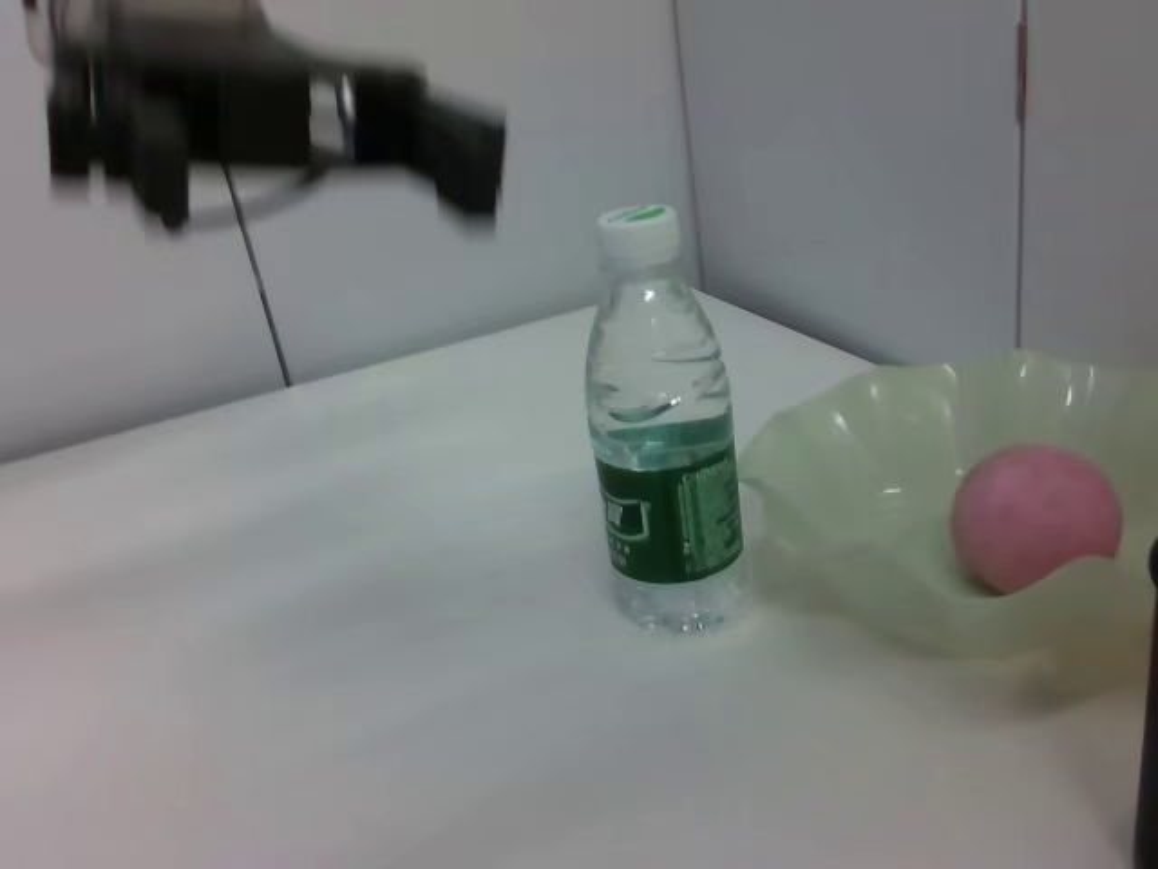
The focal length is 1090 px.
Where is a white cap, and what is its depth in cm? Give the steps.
Position in the image: (641, 234)
Edge pixels: (600, 242), (679, 232)
Span in the image = sqrt((679 - 600)^2 + (242 - 232)^2) = 80 px
True span: about 3.0 cm
Depth = focal length * true span / span in the image = 1090 * 3.0 / 80 = 40.9 cm
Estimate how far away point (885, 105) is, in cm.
64.8
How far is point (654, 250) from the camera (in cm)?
41.7
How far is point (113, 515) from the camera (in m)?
0.672
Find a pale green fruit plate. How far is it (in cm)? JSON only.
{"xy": [854, 471], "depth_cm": 54.0}
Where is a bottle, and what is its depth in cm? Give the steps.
Position in the image: (657, 375)
Edge pixels: (642, 206), (679, 632)
Span in the image = sqrt((679 - 642)^2 + (632 - 206)^2) = 428 px
True span: about 18.4 cm
Depth = focal length * true span / span in the image = 1090 * 18.4 / 428 = 46.9 cm
